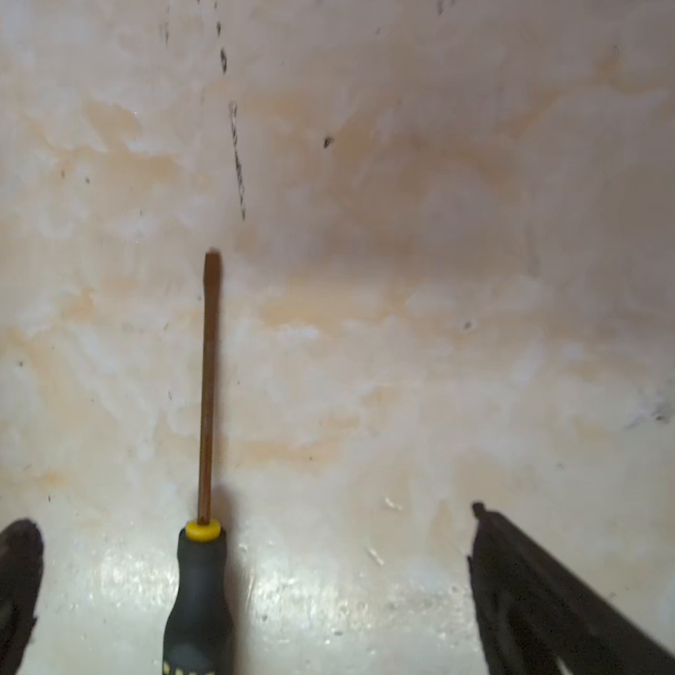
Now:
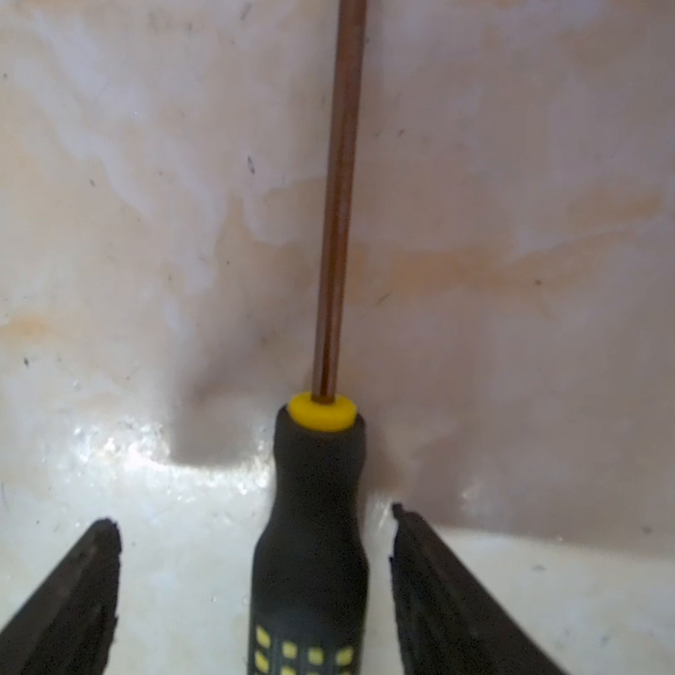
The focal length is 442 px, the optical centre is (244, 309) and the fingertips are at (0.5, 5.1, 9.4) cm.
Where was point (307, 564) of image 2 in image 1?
[192, 620]
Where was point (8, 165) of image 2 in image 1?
[49, 390]
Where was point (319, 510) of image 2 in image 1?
[199, 587]
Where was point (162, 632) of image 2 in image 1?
out of view
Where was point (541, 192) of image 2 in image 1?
[305, 413]
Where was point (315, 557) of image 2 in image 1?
[196, 614]
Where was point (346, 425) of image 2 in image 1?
[215, 536]
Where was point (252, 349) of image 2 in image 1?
[172, 492]
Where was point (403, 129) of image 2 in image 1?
[239, 381]
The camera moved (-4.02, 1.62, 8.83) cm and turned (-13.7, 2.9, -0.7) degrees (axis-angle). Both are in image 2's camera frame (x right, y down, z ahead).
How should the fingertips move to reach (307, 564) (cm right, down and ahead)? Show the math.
In image 1: (192, 620)
Lens distortion: small
Corrected for the turn = (192, 620) rotated by (13.7, -2.9, 0.7) degrees = (174, 483)
Shift in x = 174 − 307 = -133 px
Pixels from centre = 174 − 244 = -70 px
Depth = (focal length × move right − pixels from centre × move ahead) / shift = (442 × (-4.02) − (-70) × 8.83) / (-133) = (-1776.84 − (-618.1)) / (-133) = -1158.74 / (-133) = 8.7 cm
Right of the camera ≈ 1.2 cm
Down from the camera ≈ 4.7 cm
From the fingertips = (right, down, depth) − fingertips = (1.2, 4.7, 8.7) − (0.5, 5.1, 9.4) = (0.7, -0.4, -0.7) cm
Between the fingers? yes
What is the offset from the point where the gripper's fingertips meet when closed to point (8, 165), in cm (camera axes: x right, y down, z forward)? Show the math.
In image 1: (49, 390)
Lens distortion: small, but non-square pixels can throw off triangulation
Depth by eye ≈ 9.9 cm
Right of the camera ≈ -5.3 cm
Down from the camera ≈ -3.0 cm
From the fingertips = (right, down, depth) − fingertips = (-5.3, -3.0, 9.9) − (0.5, 5.1, 9.4) = (-5.8, -8.1, 0.5) cm
Between the fingers? no
